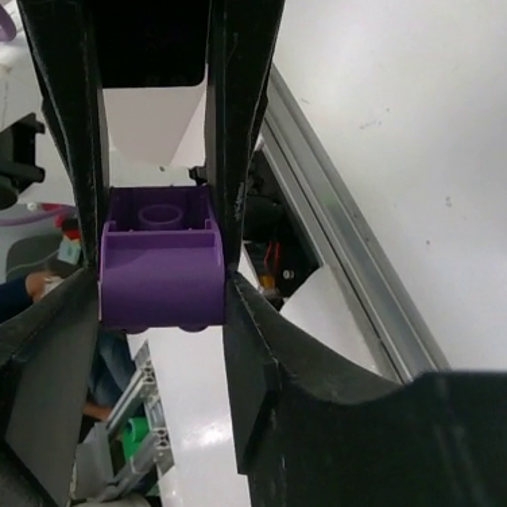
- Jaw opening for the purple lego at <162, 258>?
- 3.1 centimetres
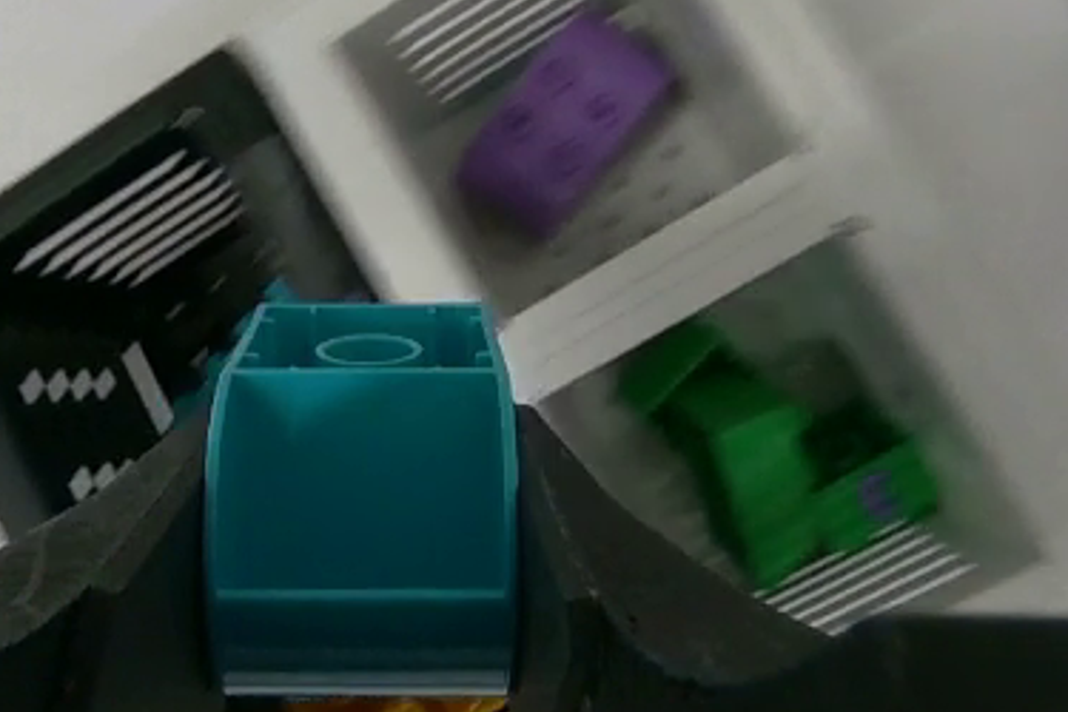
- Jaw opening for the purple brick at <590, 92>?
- 3.4 centimetres
